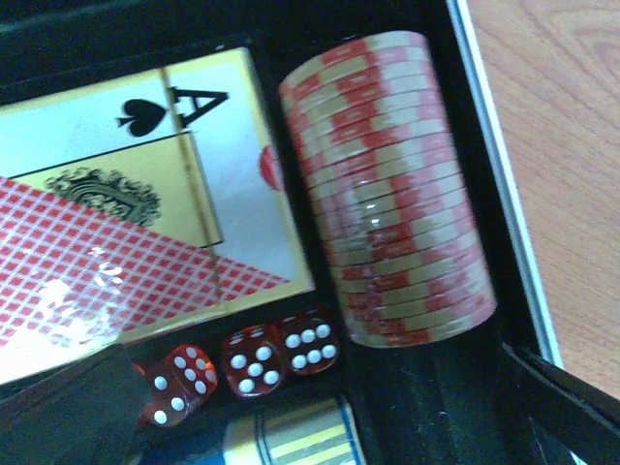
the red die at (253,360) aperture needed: 1.6 cm
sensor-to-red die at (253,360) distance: 10.2 cm
